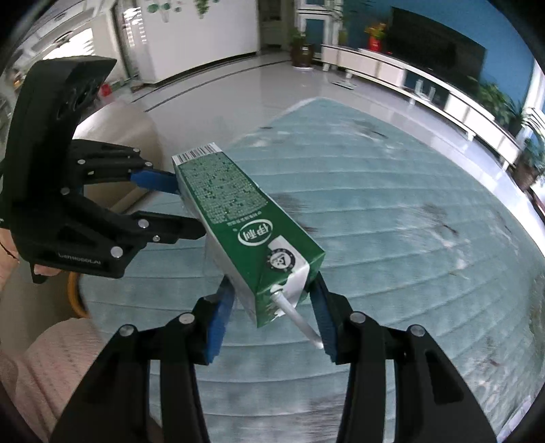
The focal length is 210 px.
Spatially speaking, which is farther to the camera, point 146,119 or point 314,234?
point 146,119

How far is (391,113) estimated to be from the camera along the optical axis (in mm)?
1498

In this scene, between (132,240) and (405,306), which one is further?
(405,306)

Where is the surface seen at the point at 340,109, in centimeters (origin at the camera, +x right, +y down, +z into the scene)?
(17.4, -30.2, 45.8)

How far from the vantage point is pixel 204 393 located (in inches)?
6.14

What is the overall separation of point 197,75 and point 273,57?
1.439 meters

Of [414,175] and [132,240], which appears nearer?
[132,240]

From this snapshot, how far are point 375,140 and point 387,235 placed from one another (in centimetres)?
24.0

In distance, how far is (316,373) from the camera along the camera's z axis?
167mm

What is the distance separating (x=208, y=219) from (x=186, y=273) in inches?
6.01

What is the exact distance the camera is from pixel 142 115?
0.725 metres

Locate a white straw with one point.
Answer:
(296, 317)

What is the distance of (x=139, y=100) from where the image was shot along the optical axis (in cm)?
211.1

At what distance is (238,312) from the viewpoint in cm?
20.7

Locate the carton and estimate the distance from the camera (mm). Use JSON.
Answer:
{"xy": [238, 218], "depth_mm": 111}

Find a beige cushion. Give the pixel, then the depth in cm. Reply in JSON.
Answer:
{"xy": [119, 136], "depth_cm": 64.7}

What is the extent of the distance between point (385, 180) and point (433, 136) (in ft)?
5.741

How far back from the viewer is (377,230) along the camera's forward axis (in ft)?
0.839

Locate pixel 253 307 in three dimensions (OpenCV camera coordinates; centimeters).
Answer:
(-0.9, 4.0, 9.7)

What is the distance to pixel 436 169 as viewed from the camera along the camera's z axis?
0.331 meters
